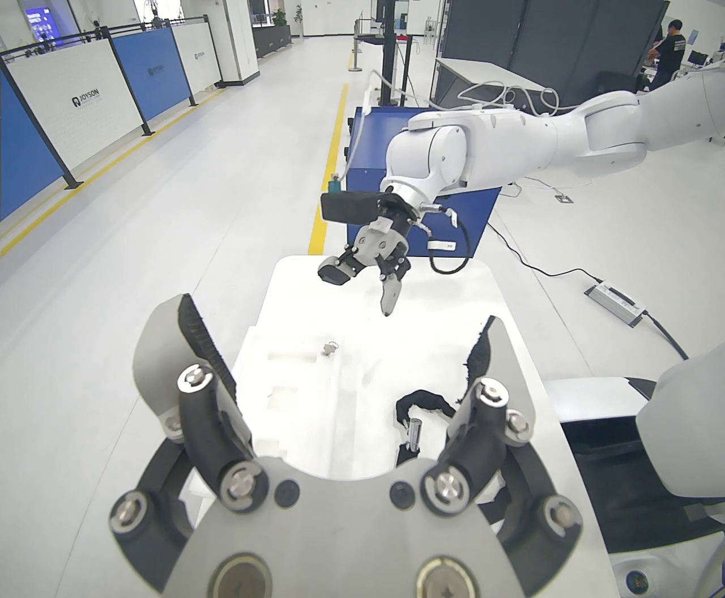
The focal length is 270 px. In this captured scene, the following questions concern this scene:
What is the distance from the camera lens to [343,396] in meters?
0.511

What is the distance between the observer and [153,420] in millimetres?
1076

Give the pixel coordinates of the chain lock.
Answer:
(423, 405)

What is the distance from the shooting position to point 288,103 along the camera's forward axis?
13.303ft

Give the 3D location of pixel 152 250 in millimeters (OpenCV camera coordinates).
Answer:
(-1321, -368, 1807)

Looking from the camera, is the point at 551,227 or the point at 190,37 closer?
the point at 551,227

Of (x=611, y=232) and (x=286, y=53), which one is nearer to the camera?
(x=611, y=232)

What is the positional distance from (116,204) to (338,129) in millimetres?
2477

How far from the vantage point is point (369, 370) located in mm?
546

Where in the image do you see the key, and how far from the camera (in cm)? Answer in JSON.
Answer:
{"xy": [327, 350], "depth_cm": 53.6}

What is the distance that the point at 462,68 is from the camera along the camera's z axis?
2291 mm

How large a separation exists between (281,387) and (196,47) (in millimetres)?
6166

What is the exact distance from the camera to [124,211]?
2162mm

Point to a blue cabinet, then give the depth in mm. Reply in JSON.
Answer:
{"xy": [366, 160], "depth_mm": 728}

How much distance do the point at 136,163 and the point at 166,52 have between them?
7.257 ft

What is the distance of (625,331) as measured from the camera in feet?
4.358

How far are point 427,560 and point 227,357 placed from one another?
1.358 m

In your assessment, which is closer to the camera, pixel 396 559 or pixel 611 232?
pixel 396 559

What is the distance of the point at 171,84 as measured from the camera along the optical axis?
3754 mm

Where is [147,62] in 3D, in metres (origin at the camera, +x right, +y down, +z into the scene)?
(-2.619, -3.189, 3.264)
